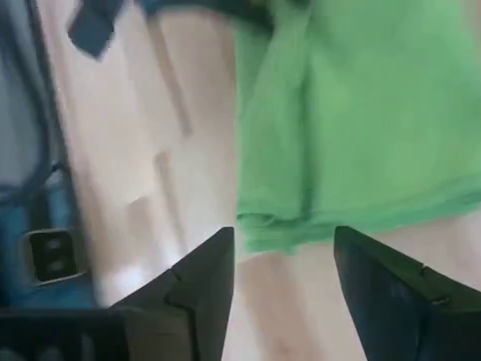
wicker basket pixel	No wicker basket in this image.
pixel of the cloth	column 363, row 130
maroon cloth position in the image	Can't see any maroon cloth.
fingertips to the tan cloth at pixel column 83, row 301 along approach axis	Not in view.
